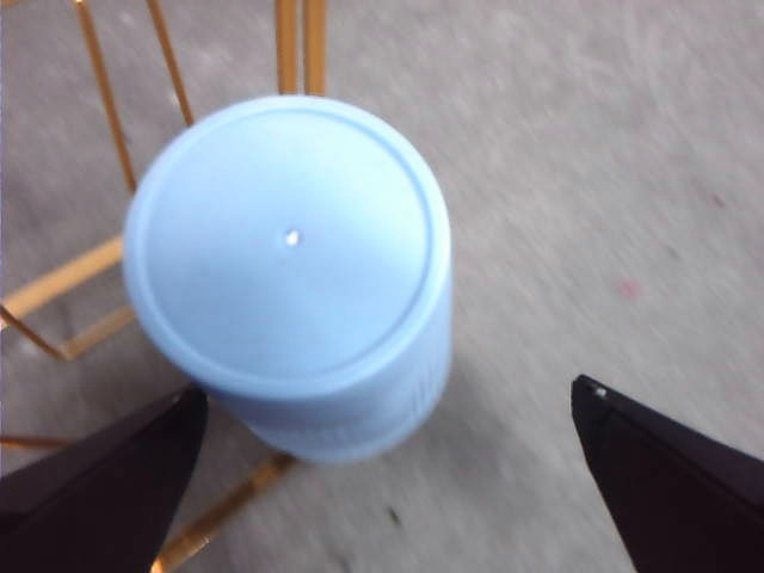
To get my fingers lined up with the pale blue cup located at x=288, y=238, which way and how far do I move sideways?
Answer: Left by 0.019 m
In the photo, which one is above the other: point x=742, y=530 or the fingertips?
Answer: The fingertips
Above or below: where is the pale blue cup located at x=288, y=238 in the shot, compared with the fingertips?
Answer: Above
